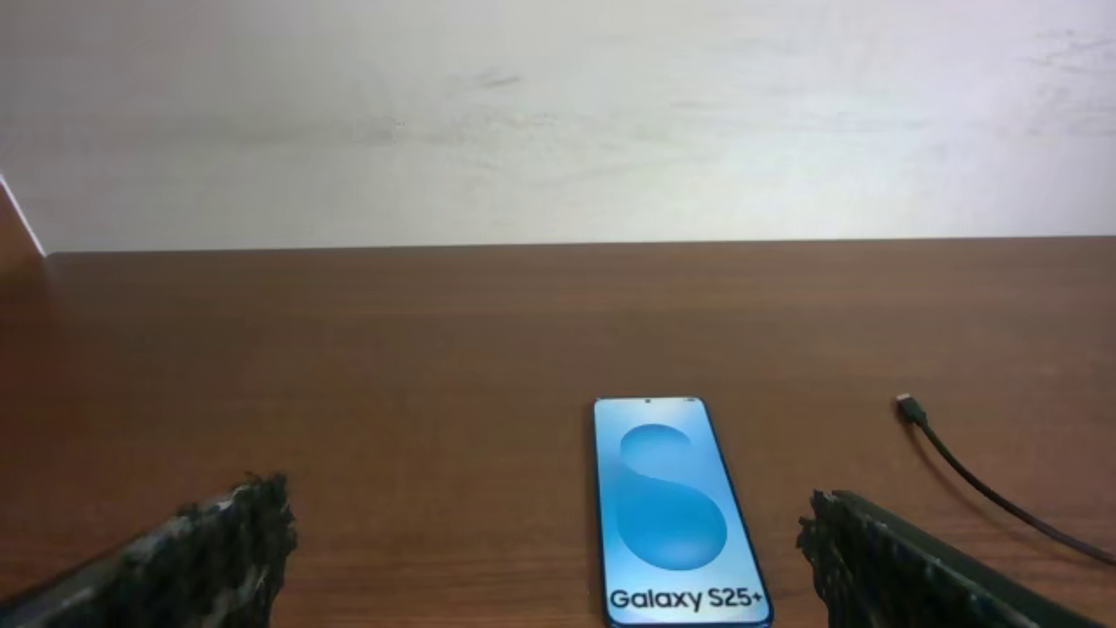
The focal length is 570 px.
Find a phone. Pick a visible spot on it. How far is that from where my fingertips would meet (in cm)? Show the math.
Where the fingertips would meet: pixel (553, 515), depth ≈ 9.5 cm
Phone: pixel (680, 566), depth ≈ 27.3 cm
Forward = object depth - fingertip depth = 27.3 - 9.5 = 17.8 cm
Right of the fingertips ≈ 6.0 cm
Down from the fingertips ≈ 8.8 cm
Total distance = √(forward² + right² + down²) = √(17.8² + 6.0² + 8.8²) = 20.7 cm
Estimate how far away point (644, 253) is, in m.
0.608
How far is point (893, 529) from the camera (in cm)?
7.8
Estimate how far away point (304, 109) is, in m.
0.560
